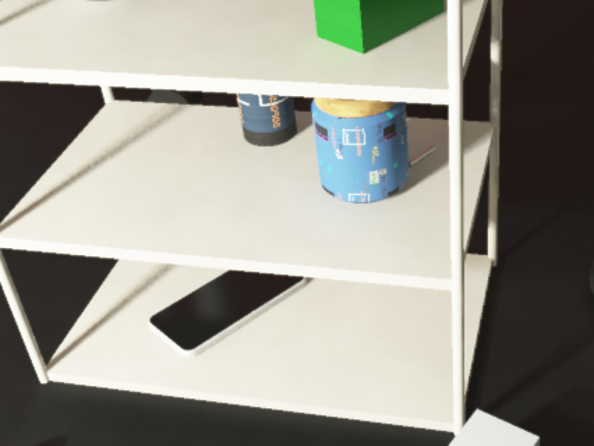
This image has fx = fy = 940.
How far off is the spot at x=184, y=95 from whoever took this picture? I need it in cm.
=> 110 centimetres
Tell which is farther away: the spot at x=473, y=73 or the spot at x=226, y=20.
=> the spot at x=473, y=73
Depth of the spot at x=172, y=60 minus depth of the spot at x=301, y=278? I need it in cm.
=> -28 centimetres
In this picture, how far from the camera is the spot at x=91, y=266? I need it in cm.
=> 104 centimetres
